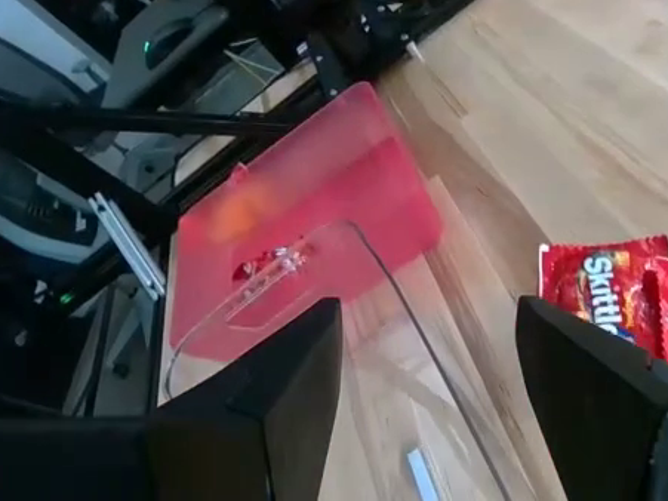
How far is the fingertip position from the red foil packet located at (x=594, y=285) in cm? A rough figure will do.
I estimate 19 cm.

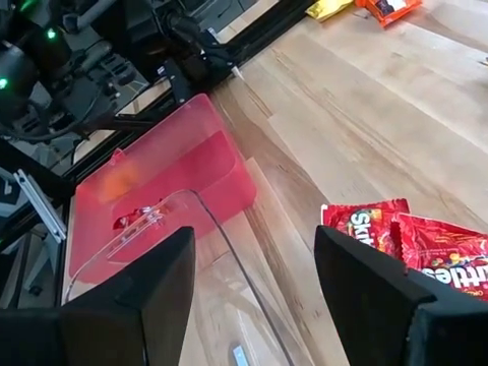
How far is the fingertip position from the red candy packet located at (x=363, y=220) in cm? A rough figure will do.
I estimate 20 cm.

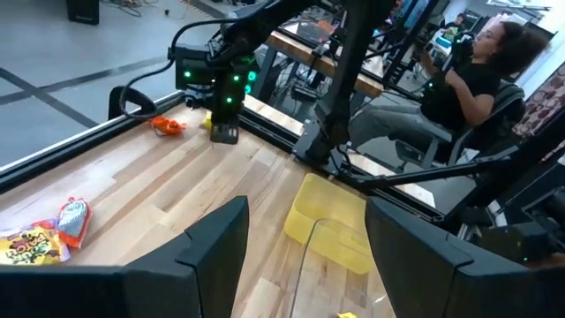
How far is the fingertip position from the yellow candy packet located at (x=32, y=246) in cm? A rough figure will do.
I estimate 39 cm.

